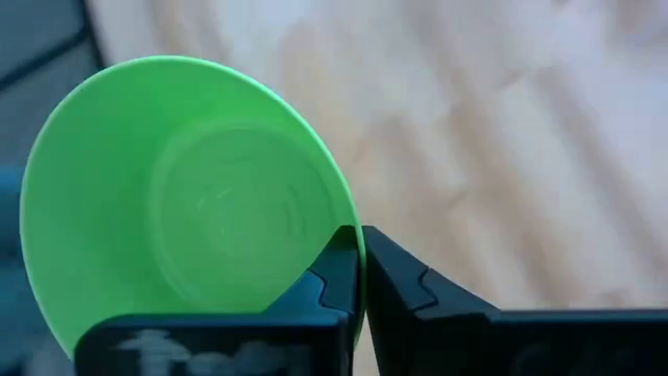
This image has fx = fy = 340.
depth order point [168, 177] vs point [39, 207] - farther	Point [168, 177].
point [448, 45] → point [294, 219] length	24.6 centimetres.
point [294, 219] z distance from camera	14.2 centimetres.
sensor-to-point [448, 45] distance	30.4 centimetres.
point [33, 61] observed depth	42.4 centimetres.
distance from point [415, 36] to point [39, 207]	30.2 centimetres.
